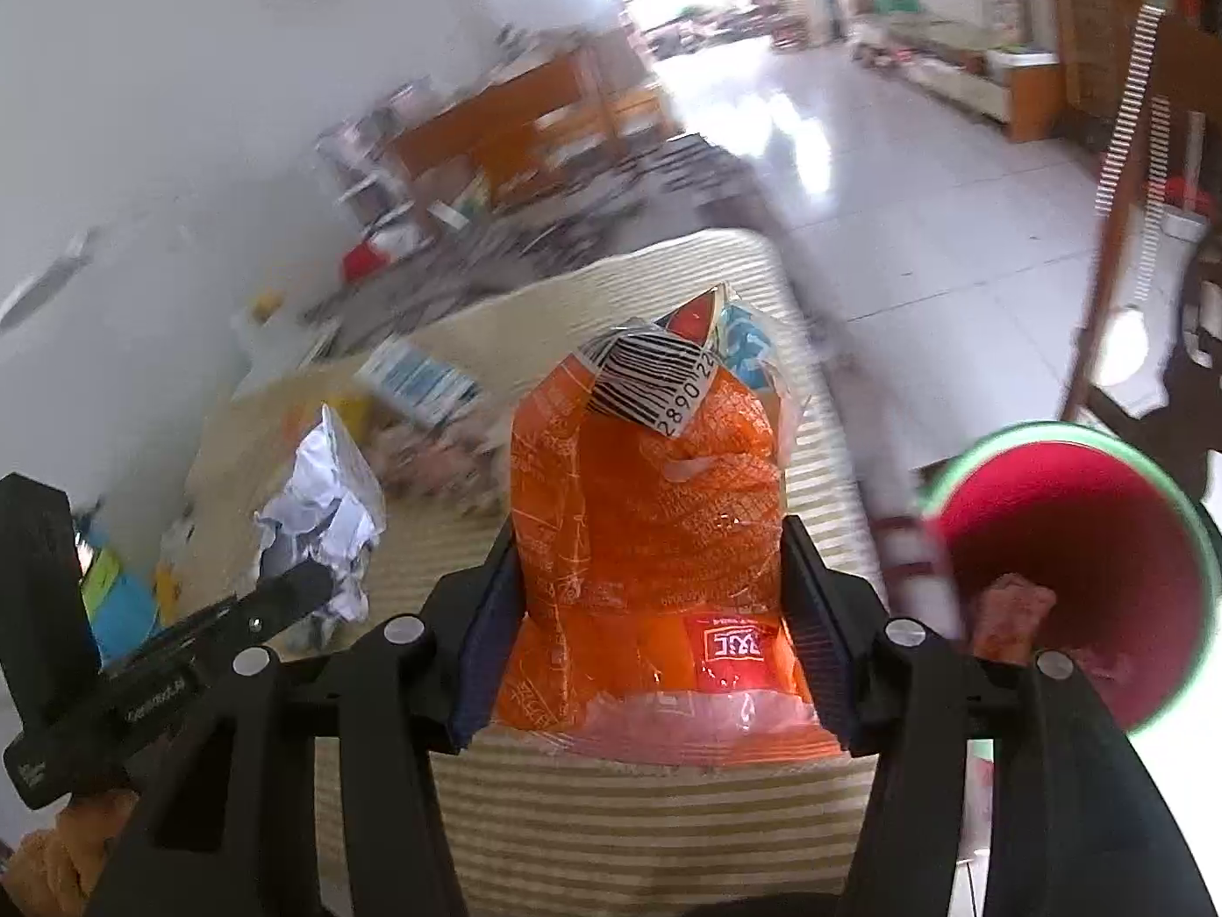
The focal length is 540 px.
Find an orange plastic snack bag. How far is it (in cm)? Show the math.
Location: (651, 530)
Endpoints: (521, 566), (783, 521)
Apparent size = √((783 - 521)² + (566 - 521)²) = 266 px
Physical size ≈ 4.9 cm
Depth = focal length · physical size / apparent size = 540 · 4.9 / 266 = 9.9 cm
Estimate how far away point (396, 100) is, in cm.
144.2
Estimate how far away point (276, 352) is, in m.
0.677
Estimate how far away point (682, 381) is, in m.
0.095
